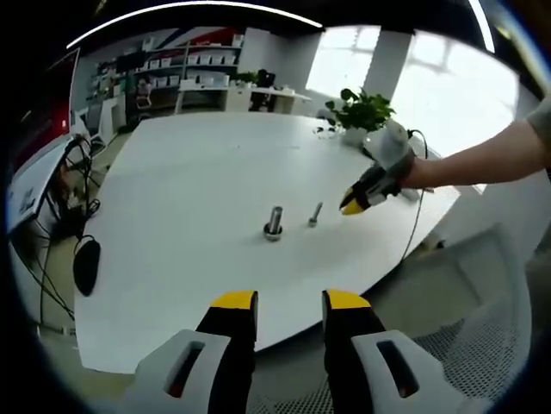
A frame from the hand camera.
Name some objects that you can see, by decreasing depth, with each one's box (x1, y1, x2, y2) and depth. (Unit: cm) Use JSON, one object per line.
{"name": "black office chair", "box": [251, 69, 276, 112], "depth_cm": 306.1}
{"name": "green potted plant", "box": [231, 72, 258, 85], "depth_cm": 256.8}
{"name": "white desk", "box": [174, 85, 311, 115], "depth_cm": 251.6}
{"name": "green potted plant", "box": [325, 88, 395, 147], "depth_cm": 85.5}
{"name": "white desk", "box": [75, 112, 458, 373], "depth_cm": 35.9}
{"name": "large metal bolt", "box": [263, 206, 282, 242], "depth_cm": 33.6}

